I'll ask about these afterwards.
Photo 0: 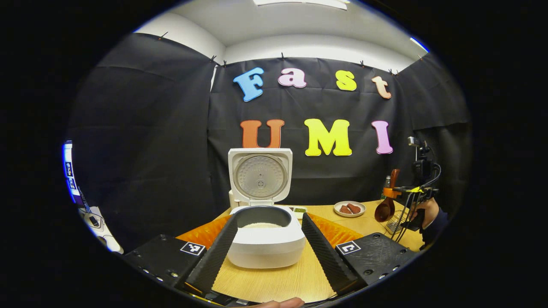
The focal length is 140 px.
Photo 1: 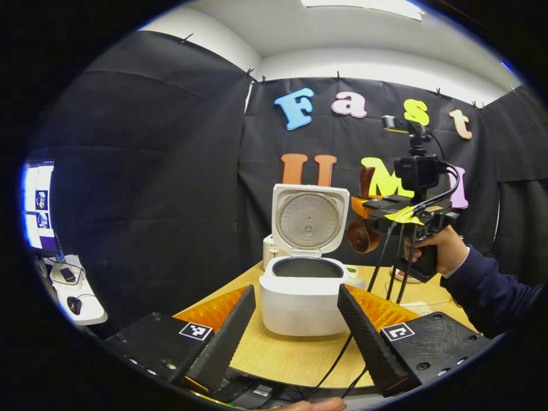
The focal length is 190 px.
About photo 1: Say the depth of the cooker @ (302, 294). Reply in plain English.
The camera is separated from the cooker @ (302, 294) by 0.28 metres.
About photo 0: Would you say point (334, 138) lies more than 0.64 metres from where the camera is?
Yes
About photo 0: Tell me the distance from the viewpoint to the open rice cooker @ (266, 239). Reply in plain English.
Measured from the camera, the open rice cooker @ (266, 239) is 0.24 metres away.
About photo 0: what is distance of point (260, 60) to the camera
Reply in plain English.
In camera coordinates, point (260, 60) has a depth of 0.94 metres.
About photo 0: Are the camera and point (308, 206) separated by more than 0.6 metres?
Yes
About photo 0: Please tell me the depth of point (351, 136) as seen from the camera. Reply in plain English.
The range from the camera to point (351, 136) is 0.85 metres.
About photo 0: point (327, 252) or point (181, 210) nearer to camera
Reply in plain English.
When point (327, 252) and point (181, 210) are compared by distance to the camera, the closer is point (327, 252).
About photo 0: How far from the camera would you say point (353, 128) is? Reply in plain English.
The distance from the camera to point (353, 128) is 0.85 metres.
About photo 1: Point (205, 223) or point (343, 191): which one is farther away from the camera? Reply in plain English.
From the camera's viewpoint, the farther of point (205, 223) and point (343, 191) is point (205, 223).
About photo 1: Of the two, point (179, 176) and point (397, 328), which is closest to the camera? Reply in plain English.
In the comparison between point (179, 176) and point (397, 328), the closer to the camera is point (397, 328).
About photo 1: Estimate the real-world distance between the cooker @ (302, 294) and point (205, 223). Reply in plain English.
The estimated distance from point (205, 223) to the cooker @ (302, 294) is 0.72 metres.
